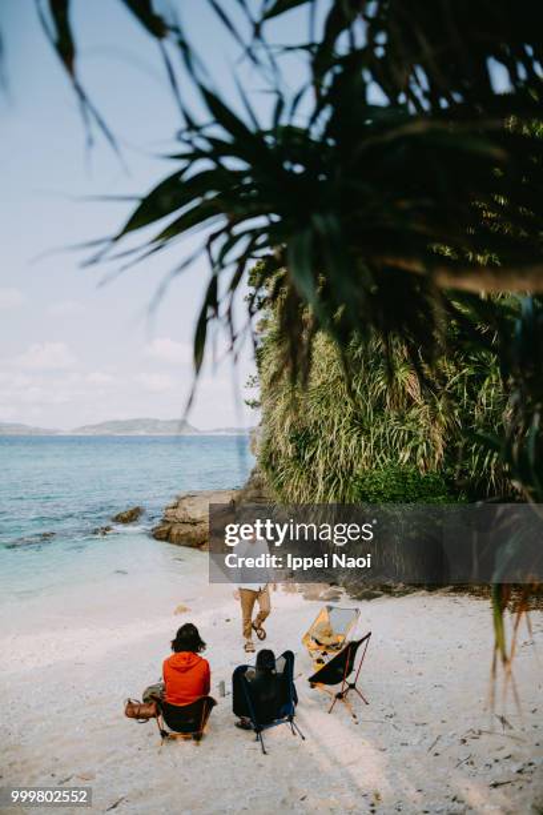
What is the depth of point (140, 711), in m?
5.21
